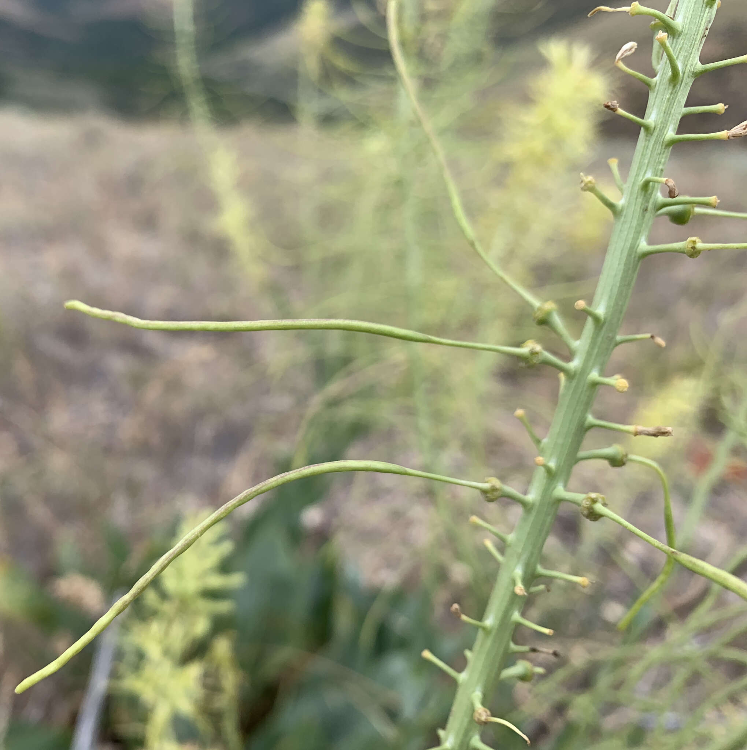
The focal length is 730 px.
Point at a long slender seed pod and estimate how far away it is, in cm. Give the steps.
Position in the image: (214, 520)
Edge pixels: (16, 689), (484, 483)
Size in the image = sqrt((484 - 16)^2 + (689 - 483)^2) = 511 px
Actual size: about 6.5 cm
Distance = focal length * actual size / size in the image = 730 * 6.5 / 511 = 9.3 cm
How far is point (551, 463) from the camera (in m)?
0.115
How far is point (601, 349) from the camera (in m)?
0.112
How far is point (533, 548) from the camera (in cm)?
11.6
